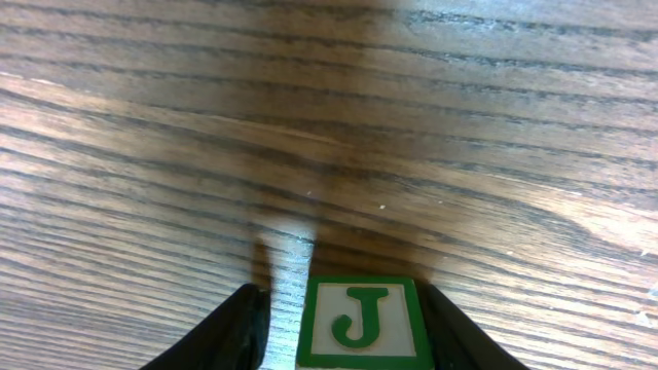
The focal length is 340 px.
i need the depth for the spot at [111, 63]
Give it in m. around 0.075 m
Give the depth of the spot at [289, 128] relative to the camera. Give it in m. around 0.079 m
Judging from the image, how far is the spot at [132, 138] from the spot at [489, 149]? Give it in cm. around 8.7 cm
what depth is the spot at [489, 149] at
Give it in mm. around 78 mm
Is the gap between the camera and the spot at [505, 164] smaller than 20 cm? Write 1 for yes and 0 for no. 1
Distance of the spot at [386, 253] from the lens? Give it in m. around 0.092 m
